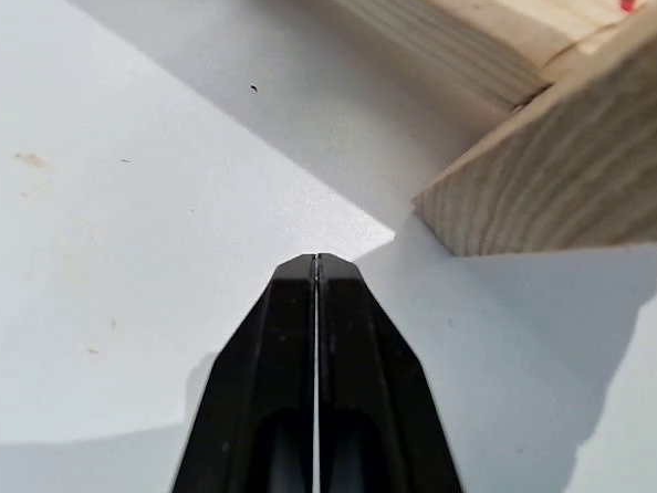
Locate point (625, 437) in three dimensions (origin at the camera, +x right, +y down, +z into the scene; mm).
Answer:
(85, 55, 97)

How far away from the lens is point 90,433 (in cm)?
10.1

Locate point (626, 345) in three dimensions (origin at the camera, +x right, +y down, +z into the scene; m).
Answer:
(0.089, 0.030, 0.102)

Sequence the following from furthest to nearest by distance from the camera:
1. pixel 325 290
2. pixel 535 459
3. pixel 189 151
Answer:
1. pixel 189 151
2. pixel 535 459
3. pixel 325 290

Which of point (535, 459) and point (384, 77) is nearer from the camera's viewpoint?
point (535, 459)

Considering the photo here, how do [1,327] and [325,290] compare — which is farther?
[1,327]

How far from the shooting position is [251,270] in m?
0.110

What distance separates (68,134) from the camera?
0.122 m

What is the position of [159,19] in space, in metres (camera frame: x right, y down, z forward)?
(-0.066, -0.089, 0.131)

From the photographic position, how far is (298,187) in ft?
0.381

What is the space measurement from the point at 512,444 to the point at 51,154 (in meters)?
0.181

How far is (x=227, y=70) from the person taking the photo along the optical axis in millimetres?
126

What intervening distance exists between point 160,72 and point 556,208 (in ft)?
0.446

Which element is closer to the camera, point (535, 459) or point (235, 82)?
point (535, 459)

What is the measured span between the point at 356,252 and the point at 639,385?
3.61 inches

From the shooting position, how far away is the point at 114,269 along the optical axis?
11.1cm

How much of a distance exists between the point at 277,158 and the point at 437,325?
0.255 ft

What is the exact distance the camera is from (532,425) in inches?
3.86

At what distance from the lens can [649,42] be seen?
39 mm

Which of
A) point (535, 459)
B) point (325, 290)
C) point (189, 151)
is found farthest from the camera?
point (189, 151)

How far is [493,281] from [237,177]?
0.092 metres

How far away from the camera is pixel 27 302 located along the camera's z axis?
0.360 feet

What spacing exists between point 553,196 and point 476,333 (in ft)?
0.178
